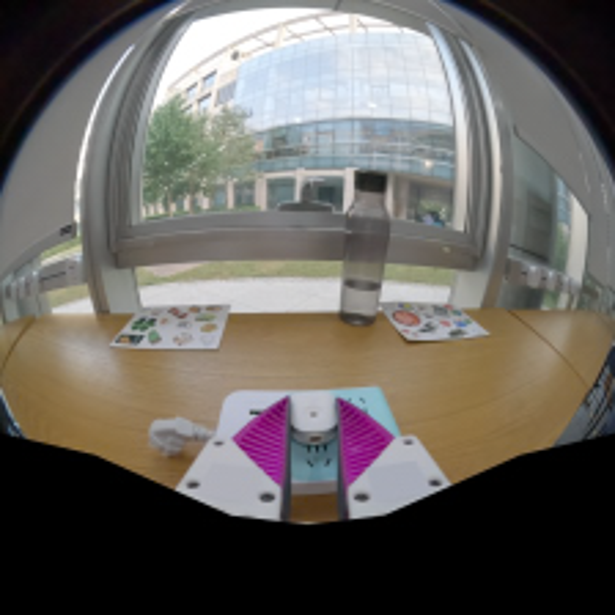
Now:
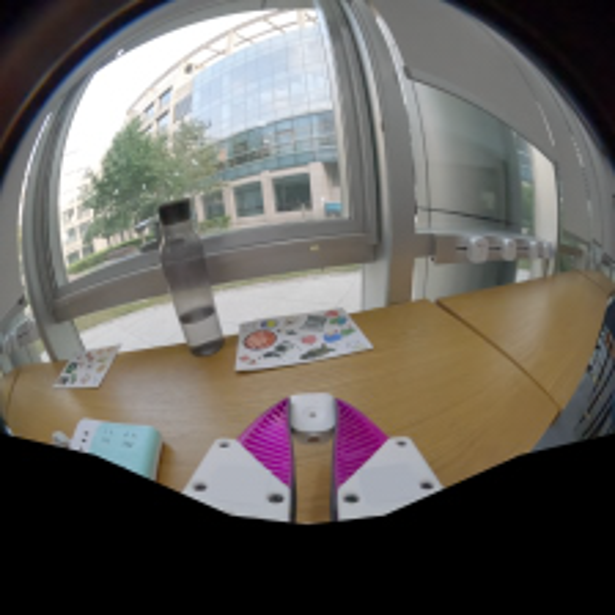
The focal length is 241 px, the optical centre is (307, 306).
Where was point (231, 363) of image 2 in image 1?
[397, 334]
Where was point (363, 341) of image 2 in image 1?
[481, 329]
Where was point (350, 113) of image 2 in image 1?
[475, 149]
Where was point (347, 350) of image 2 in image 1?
[473, 334]
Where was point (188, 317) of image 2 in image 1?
[362, 284]
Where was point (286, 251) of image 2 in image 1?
[425, 246]
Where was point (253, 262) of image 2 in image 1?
[398, 249]
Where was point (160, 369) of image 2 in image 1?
[313, 334]
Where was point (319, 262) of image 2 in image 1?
[443, 262]
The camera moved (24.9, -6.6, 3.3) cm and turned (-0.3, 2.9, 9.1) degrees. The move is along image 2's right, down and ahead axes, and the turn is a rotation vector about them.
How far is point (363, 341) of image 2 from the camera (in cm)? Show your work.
Same point in image 1: (481, 329)
Lens distortion: too large to triangulate
Depth by eye ≈ 37.7 cm
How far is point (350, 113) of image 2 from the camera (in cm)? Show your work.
Same point in image 1: (475, 149)
Lens distortion: too large to triangulate
Depth by eye ≈ 36.7 cm
